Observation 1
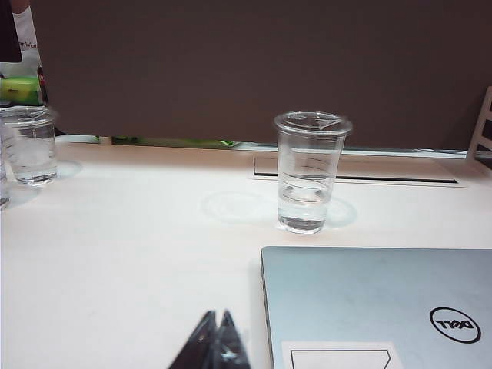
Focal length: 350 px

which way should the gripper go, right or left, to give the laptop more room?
left

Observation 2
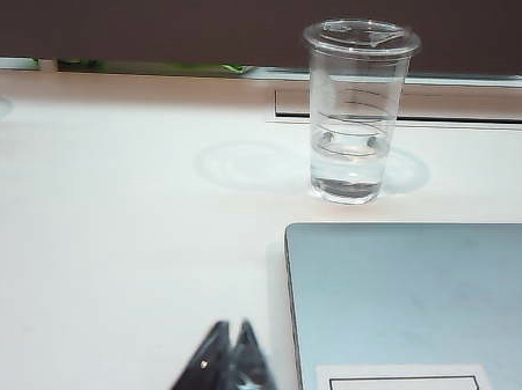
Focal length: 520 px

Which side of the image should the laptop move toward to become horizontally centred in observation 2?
left

